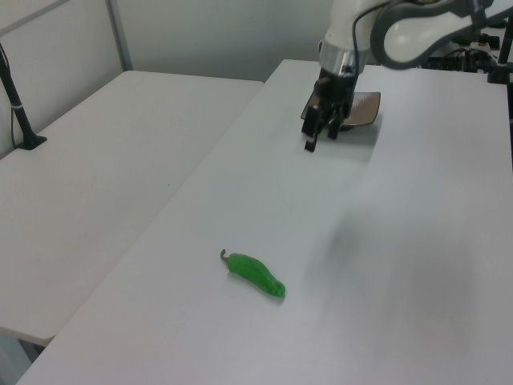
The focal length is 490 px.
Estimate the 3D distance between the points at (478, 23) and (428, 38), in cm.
7.7
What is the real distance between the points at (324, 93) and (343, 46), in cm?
10.0
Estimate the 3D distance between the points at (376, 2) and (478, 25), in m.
0.176
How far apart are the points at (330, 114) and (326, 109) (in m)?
0.017
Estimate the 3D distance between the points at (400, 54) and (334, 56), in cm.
14.7
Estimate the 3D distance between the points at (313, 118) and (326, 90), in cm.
5.9
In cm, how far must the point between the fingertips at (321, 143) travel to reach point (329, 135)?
4.3
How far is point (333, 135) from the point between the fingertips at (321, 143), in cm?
4.3
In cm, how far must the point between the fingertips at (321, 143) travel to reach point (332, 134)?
4.3
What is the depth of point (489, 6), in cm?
74.8
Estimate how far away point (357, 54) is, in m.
0.896
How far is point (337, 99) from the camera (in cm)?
95.0
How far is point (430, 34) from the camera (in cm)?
77.2
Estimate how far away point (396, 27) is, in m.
0.773
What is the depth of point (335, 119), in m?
1.056
